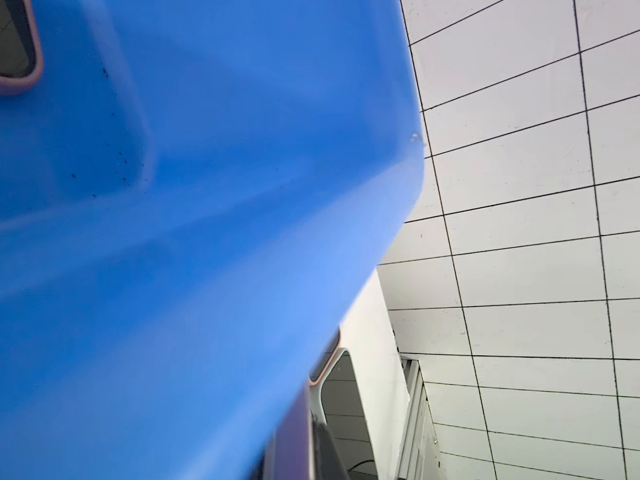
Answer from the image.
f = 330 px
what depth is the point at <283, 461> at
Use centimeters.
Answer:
approximately 7.3 cm
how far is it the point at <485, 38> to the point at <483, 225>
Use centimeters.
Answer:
approximately 21.7 cm
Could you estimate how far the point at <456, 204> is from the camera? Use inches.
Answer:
approximately 19.5 in
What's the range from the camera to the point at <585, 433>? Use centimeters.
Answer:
approximately 53.4 cm
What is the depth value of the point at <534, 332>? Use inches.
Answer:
approximately 20.2 in
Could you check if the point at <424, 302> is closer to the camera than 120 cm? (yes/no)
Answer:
yes
